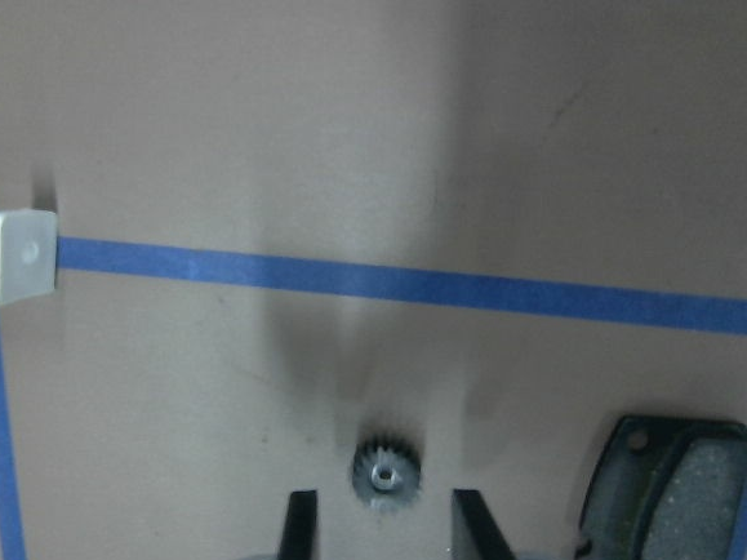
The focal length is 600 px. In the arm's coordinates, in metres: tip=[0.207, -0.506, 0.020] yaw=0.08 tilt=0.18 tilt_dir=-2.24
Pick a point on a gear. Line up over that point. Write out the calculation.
Gear: at (387, 463)
Spot straight below the gripper: (388, 471)
Error right in the picture ≈ 0.000 m
Error up in the picture ≈ 0.002 m
Picture right, in the arm's axes = (cos(yaw), sin(yaw)) = (cos(0.08), sin(0.08)) = (0.997, 0.080)
Picture up, in the arm's axes = (-sin(yaw), cos(yaw)) = (-0.080, 0.997)
Move = error right · picture right + error up · picture up = 0.000 · (0.997, 0.080) + 0.002 · (-0.080, 0.997) = (0.000, 0.002) m
Goal = tip + move = (0.207, -0.506) + (0.000, 0.002) = (0.207, -0.504) m
Distance to move = √(0.000² + 0.002²) = 0.002 m
Already lined up (within 0.02 m)? 0.002 < 0.02, so yes
